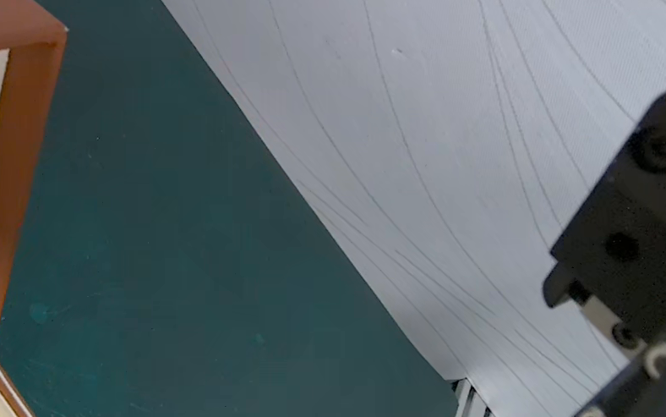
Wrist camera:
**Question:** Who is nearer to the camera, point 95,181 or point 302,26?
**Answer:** point 95,181

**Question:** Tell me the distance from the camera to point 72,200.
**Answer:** 41.3 centimetres

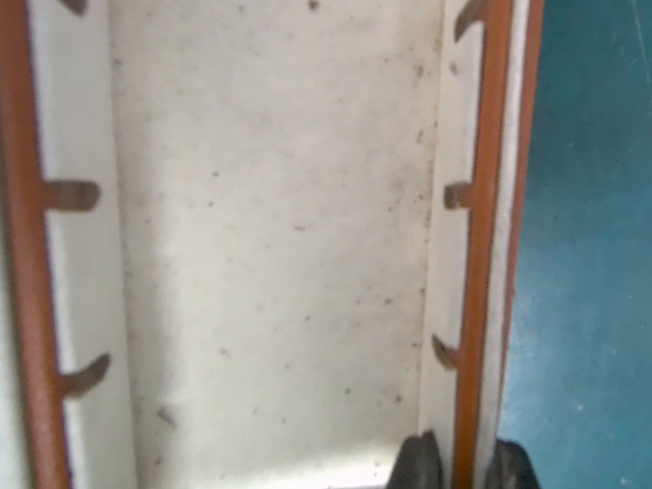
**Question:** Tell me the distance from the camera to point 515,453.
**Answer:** 8.7 centimetres

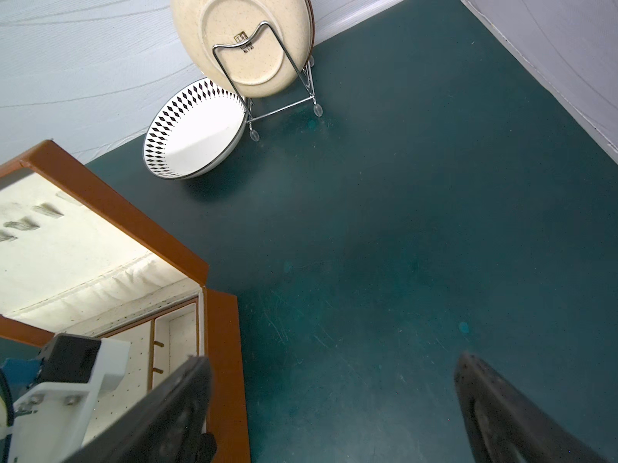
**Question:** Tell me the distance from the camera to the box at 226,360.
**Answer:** 29.8 centimetres

